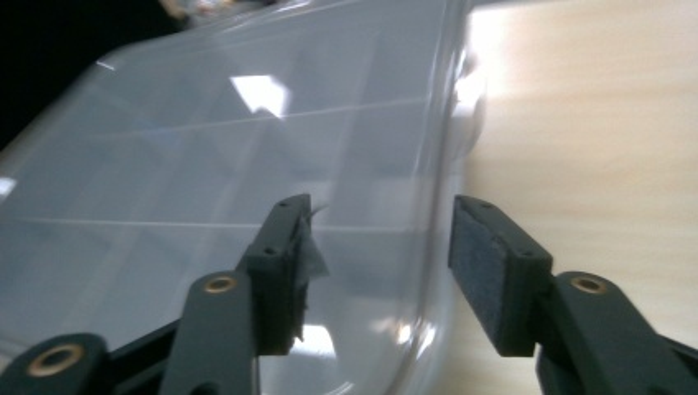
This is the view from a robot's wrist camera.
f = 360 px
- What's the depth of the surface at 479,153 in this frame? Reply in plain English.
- 0.234 m or so.
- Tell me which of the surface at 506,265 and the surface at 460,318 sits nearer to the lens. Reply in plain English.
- The surface at 506,265 is closer to the camera.
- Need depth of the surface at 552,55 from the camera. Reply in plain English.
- 0.260 m.
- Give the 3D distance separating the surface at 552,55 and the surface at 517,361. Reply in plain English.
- I'd say 0.216 m.
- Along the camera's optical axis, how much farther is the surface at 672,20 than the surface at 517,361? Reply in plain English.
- Depth difference is 0.077 m.
